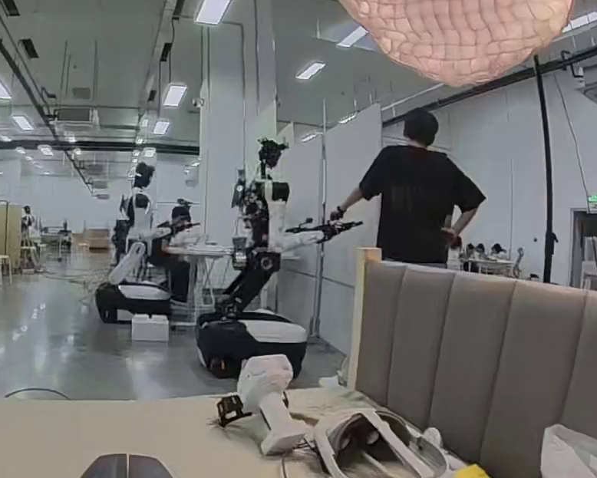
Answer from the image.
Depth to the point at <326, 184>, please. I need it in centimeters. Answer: It's 364.2 cm away.
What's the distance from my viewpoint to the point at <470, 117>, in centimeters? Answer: Its depth is about 771.4 cm.
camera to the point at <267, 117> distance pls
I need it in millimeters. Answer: Around 3983 mm.
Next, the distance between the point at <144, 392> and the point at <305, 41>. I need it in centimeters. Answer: They're about 667.6 cm apart.
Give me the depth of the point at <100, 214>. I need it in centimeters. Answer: That's 663.6 cm.
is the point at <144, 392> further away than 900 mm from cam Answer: yes
